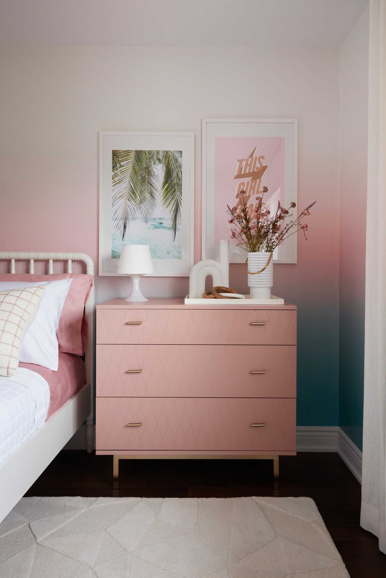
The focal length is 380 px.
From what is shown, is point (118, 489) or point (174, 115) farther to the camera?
point (174, 115)

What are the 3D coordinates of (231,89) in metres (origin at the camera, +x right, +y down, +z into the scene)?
(0.24, -1.23, 2.33)

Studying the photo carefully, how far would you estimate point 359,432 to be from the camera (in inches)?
80.8

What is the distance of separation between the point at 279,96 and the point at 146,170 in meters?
0.93

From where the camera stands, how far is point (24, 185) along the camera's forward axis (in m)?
2.36

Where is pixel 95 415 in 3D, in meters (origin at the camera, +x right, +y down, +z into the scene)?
(-0.61, 0.79, 2.37)

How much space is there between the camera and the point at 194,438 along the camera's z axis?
1883 millimetres

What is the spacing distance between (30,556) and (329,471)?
1522 mm

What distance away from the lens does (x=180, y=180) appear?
2.34 m

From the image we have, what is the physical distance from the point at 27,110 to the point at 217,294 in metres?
1.66

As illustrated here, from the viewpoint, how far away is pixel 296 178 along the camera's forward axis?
2.33m

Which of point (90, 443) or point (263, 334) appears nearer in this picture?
point (263, 334)

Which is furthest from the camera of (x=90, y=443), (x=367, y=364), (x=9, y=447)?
(x=90, y=443)

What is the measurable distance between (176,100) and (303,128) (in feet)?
2.63

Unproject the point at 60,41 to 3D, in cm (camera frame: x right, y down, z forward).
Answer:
(-79, -149, 228)

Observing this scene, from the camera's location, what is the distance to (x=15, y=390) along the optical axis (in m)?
1.42

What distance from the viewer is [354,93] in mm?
2111

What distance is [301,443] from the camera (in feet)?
7.77

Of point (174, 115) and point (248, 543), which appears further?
point (174, 115)

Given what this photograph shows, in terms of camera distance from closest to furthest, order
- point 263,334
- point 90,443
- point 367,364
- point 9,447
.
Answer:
point 9,447 < point 367,364 < point 263,334 < point 90,443

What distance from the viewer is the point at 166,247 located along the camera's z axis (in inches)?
92.6

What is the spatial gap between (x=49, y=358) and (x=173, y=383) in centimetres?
61

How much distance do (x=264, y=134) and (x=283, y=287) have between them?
0.95 meters
